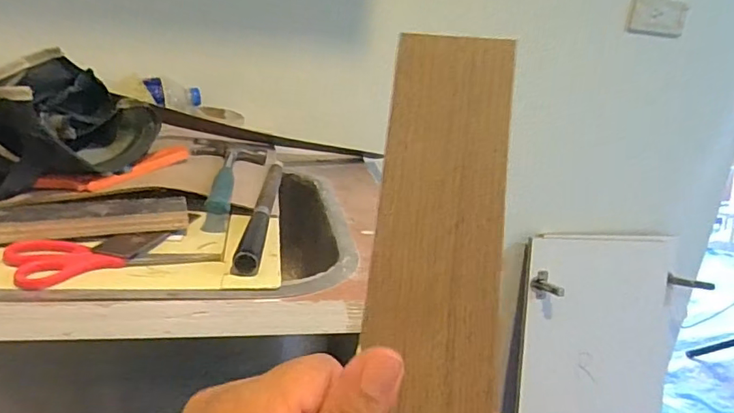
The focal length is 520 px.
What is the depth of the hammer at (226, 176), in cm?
67.1
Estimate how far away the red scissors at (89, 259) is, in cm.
49.1
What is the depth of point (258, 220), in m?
0.620
